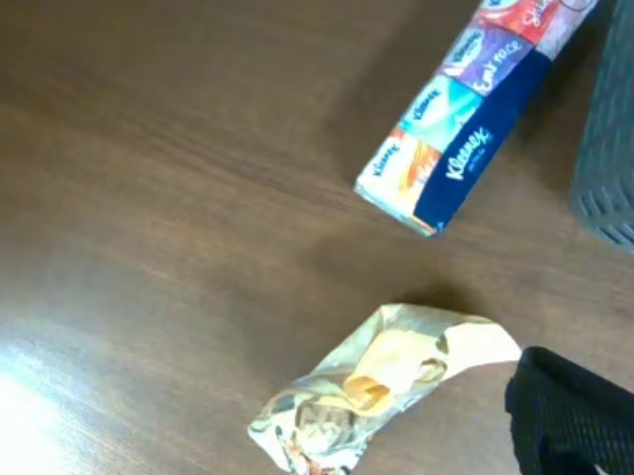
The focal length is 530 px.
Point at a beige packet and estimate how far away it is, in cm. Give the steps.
Location: (415, 343)
Edge pixels: (274, 460), (472, 316)
Apparent size = √((472 − 274)² + (460 − 316)²) = 245 px
Real size ≈ 17.3 cm
Distance = focal length × real size ÷ apparent size = 530 × 17.3 ÷ 245 = 37.4 cm
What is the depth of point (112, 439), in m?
0.454
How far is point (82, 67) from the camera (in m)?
0.523
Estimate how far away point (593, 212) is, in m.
0.366
